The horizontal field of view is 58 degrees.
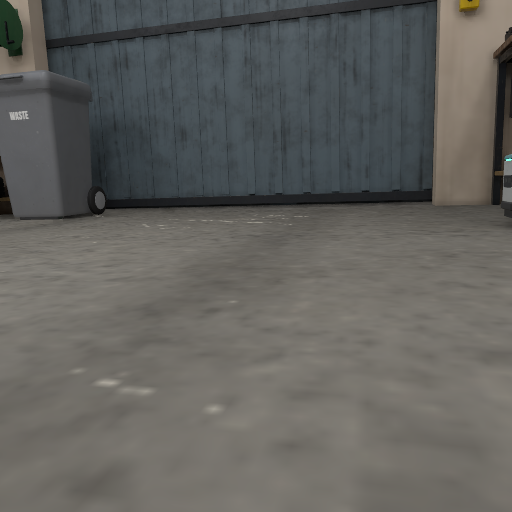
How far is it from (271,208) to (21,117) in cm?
165.9

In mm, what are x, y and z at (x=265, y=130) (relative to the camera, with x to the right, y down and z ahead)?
(67, -885, 3254)

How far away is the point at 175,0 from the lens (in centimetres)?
325.2

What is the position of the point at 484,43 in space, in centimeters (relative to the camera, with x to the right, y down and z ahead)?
(133.0, -123.7, 268.6)

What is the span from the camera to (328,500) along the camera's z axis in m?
0.295

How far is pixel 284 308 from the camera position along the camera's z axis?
734 millimetres

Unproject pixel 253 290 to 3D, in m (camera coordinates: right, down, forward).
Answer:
(-0.005, 0.064, 0.861)

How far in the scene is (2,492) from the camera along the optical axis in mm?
315

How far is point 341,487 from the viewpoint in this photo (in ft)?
1.007

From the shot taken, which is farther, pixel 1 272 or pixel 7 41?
pixel 7 41

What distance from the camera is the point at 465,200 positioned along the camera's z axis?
2.852 meters

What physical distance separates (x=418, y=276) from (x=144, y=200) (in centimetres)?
290.7

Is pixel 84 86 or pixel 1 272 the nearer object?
pixel 1 272

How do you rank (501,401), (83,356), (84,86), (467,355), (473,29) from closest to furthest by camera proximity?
1. (501,401)
2. (467,355)
3. (83,356)
4. (473,29)
5. (84,86)

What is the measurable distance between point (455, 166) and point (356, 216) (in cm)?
93.8

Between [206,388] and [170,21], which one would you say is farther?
[170,21]

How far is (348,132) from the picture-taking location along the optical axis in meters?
3.122

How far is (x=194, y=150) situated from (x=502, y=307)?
115.91 inches

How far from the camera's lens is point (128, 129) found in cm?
350.1

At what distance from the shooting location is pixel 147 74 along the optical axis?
3392 mm

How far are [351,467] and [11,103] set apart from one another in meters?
3.078

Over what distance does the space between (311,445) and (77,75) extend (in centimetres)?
379.0

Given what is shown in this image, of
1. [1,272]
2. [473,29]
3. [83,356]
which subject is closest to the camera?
[83,356]
